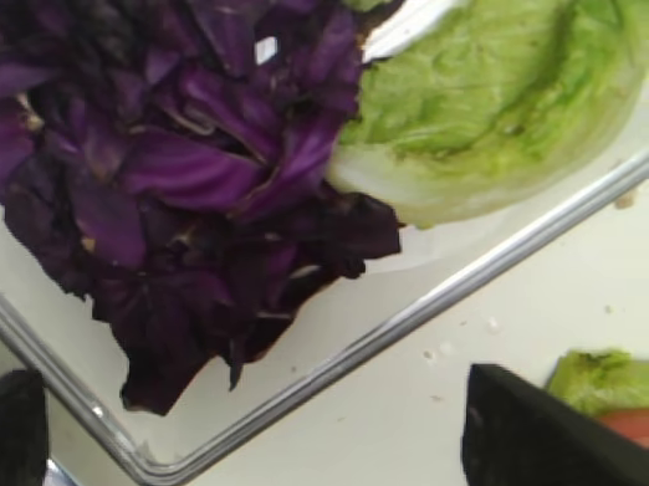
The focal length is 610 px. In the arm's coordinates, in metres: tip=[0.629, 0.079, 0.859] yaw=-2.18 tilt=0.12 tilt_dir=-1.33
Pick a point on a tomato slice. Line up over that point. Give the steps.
Tomato slice: pixel (630, 423)
Spot straight below the gripper: (243, 336)
Error right in the image ≈ 0.114 m
Error up in the image ≈ -0.035 m
Image right, in the arm's axes = (cos(yaw), sin(yaw)) = (cos(-2.18), sin(-2.18)) = (-0.572, -0.820)
Image up, in the arm's axes = (-sin(yaw), cos(yaw)) = (0.820, -0.572)
Move = error right × image right + error up × image up = 0.114 × (-0.572, -0.820) + (-0.035) × (0.820, -0.572) = (-0.094, -0.073) m
Goal = tip + move = (0.629, 0.079) + (-0.094, -0.073) = (0.535, 0.006) m
Distance to move = √((-0.094)² + (-0.073)²) = 0.119 m
Lined up to begin with (within 0.02 m)? 0.119 ≥ 0.02, so no
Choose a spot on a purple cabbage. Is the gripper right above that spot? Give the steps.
Purple cabbage: pixel (153, 160)
Spot straight below the gripper: (243, 336)
Error right in the image ≈ -0.021 m
Error up in the image ≈ 0.044 m
Image right, in the arm's axes = (cos(yaw), sin(yaw)) = (cos(-2.18), sin(-2.18)) = (-0.572, -0.820)
Image up, in the arm's axes = (-sin(yaw), cos(yaw)) = (0.820, -0.572)
Move = error right × image right + error up × image up = -0.021 × (-0.572, -0.820) + 0.044 × (0.820, -0.572) = (0.048, -0.008) m
Goal = tip + move = (0.629, 0.079) + (0.048, -0.008) = (0.677, 0.071) m
Distance to move = √(0.048² + (-0.008)²) = 0.049 m
Lined up (within 0.02 m)? 0.049 ≥ 0.02, so no
